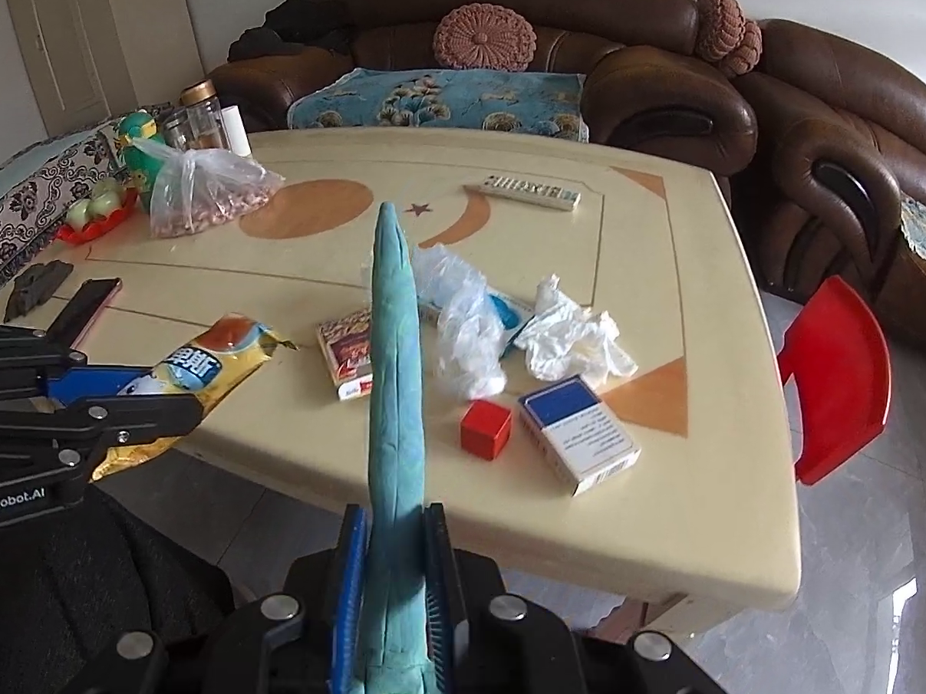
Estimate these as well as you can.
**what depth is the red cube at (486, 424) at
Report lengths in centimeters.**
32.9 cm.

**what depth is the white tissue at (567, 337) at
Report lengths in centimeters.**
34.8 cm.

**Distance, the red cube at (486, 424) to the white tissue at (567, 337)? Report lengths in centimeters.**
9.8 cm.

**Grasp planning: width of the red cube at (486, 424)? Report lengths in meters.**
0.037 m.

